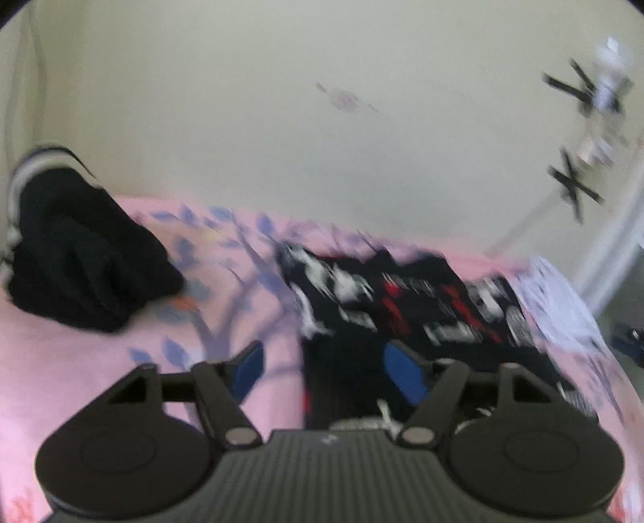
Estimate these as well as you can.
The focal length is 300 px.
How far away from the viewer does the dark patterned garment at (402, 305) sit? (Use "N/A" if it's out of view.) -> 324 millimetres
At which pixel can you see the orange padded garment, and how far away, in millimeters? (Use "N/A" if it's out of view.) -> N/A
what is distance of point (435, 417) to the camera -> 64 millimetres
